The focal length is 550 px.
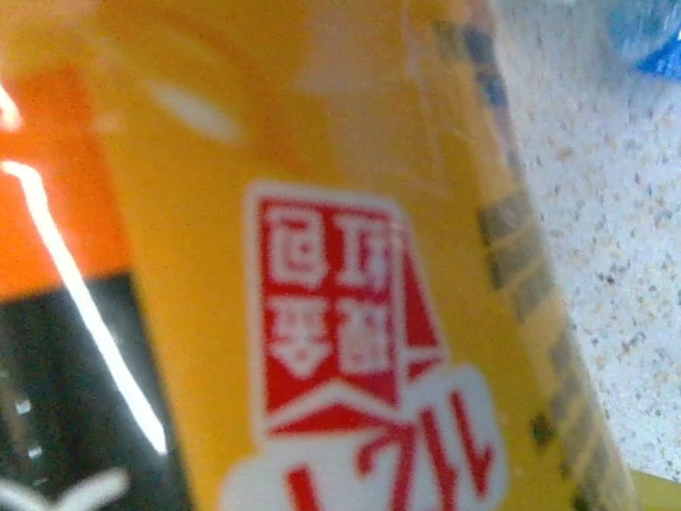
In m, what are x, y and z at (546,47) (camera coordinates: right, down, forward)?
(0.068, -0.069, 0.181)

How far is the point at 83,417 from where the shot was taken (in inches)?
1.85

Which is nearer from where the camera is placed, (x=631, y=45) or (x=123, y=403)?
(x=123, y=403)

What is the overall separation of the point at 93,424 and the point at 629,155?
0.184 m

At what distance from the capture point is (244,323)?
0.157ft

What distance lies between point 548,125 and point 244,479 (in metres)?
0.165

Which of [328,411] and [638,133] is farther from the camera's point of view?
[638,133]

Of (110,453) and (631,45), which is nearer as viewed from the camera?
(110,453)

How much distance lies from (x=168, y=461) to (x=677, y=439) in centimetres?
18.6

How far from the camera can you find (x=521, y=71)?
180 millimetres

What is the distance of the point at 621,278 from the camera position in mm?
177

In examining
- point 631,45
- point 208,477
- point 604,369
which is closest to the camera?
point 208,477

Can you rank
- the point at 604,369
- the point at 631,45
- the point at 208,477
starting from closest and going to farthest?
the point at 208,477 < the point at 631,45 < the point at 604,369

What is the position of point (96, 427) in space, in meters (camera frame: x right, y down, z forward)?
(-0.021, 0.014, 0.047)

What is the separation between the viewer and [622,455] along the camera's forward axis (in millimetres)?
173

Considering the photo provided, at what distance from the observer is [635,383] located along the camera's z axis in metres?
0.175

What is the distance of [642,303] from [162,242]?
174 millimetres

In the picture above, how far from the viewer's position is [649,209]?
7.05 inches

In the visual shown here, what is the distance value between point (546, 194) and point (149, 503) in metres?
0.161

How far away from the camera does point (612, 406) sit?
0.573 ft

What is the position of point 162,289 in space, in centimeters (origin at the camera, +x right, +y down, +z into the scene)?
(-1.5, 0.3, 4.7)

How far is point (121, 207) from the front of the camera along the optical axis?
0.047 meters

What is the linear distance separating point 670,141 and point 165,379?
191 mm
